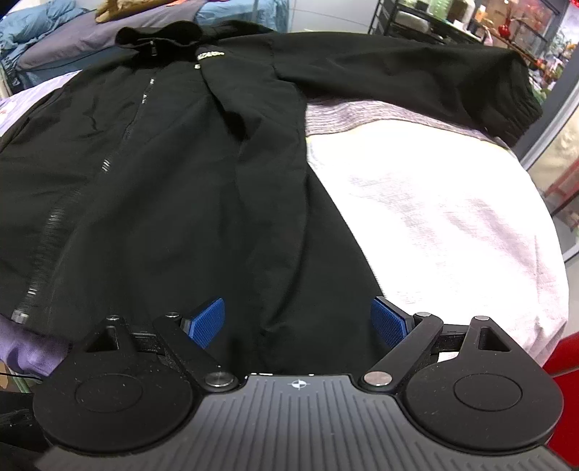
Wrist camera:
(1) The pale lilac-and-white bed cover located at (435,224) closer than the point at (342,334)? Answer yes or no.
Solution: no
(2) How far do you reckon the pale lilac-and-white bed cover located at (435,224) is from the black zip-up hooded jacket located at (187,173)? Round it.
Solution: 24 cm
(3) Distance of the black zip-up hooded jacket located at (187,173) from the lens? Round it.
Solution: 25 cm
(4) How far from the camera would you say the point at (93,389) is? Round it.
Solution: 4 cm
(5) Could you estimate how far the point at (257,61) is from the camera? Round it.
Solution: 37 cm
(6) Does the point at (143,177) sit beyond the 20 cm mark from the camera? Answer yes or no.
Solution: yes
